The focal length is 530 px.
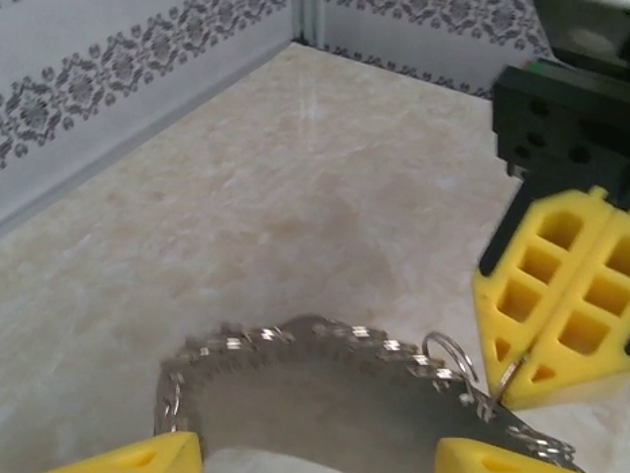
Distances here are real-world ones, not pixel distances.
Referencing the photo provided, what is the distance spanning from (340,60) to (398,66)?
4.29 inches

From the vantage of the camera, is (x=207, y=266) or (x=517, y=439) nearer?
(x=517, y=439)

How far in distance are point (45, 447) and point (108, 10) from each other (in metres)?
0.445

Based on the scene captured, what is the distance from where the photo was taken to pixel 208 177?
1.889ft

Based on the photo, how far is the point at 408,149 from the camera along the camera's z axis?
612mm

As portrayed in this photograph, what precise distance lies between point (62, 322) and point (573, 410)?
40.5 cm

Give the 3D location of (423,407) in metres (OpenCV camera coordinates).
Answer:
(0.031, 0.049, 0.150)

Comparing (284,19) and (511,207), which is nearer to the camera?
(511,207)

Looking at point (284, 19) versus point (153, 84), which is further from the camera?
point (284, 19)

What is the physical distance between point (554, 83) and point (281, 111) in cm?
53.5

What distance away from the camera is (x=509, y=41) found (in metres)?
0.711

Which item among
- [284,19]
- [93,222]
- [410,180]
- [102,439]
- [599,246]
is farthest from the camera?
[284,19]

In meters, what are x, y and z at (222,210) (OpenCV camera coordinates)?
(-0.093, -0.026, 0.538)

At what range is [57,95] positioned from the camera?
0.558 metres

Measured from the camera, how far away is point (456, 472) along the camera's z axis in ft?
0.261

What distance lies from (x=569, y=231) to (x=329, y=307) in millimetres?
307

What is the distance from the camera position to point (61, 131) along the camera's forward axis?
575 mm

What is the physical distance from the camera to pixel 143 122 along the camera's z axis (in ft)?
2.166

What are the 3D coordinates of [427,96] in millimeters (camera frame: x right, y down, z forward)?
(145, -179, 696)

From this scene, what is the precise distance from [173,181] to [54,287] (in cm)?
16.9

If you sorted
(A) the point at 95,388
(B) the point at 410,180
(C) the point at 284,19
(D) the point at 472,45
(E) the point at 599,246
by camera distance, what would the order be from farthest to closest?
1. (C) the point at 284,19
2. (D) the point at 472,45
3. (B) the point at 410,180
4. (A) the point at 95,388
5. (E) the point at 599,246

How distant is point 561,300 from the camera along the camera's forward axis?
0.145 m

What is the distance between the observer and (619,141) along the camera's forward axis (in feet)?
0.499
